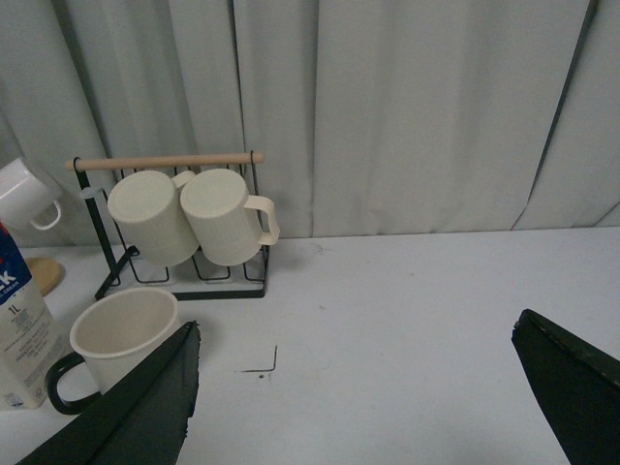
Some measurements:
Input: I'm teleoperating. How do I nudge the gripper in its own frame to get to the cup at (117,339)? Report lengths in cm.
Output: Left: 21.0 cm, down: 22.3 cm, forward: 21.6 cm
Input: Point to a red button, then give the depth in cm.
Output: No red button in view, so I can't say.
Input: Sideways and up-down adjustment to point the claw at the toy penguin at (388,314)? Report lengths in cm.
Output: I can't see the toy penguin here.
